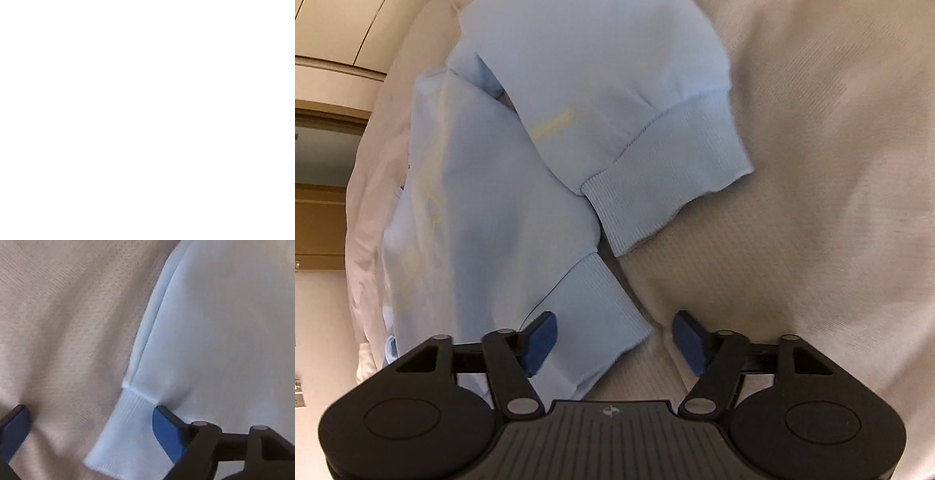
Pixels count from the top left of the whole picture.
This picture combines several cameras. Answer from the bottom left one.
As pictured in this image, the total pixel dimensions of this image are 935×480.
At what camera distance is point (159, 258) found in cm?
15.6

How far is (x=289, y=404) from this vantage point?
8.78 inches

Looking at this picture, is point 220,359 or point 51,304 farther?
point 220,359

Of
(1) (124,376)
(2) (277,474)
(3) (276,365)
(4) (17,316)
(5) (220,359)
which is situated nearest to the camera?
(2) (277,474)

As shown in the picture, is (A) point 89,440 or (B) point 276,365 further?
(B) point 276,365

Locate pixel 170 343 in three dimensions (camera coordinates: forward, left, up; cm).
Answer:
(15.6, -1.3, 0.9)

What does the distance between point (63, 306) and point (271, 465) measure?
112 mm

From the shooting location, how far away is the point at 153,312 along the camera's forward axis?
152 millimetres

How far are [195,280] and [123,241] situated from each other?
0.051 meters

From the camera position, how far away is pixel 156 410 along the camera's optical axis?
13.2 cm

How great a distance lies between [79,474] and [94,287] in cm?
9.7

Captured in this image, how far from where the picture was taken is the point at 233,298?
186mm

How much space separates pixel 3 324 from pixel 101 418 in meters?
0.067

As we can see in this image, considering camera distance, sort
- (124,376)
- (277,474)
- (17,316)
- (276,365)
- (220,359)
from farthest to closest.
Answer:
(276,365)
(220,359)
(124,376)
(17,316)
(277,474)

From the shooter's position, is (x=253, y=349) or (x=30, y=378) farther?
(x=253, y=349)

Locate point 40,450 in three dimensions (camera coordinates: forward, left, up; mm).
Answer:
(122, 51, -45)

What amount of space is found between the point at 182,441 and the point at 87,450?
0.179ft

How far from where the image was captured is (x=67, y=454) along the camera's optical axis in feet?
0.424

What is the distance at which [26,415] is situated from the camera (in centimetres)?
11.4

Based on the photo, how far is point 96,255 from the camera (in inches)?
5.40

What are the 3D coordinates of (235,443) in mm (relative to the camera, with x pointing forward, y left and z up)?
(91, -32, -29)

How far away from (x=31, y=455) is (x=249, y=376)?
6.00 inches

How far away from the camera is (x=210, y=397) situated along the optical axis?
6.78 inches
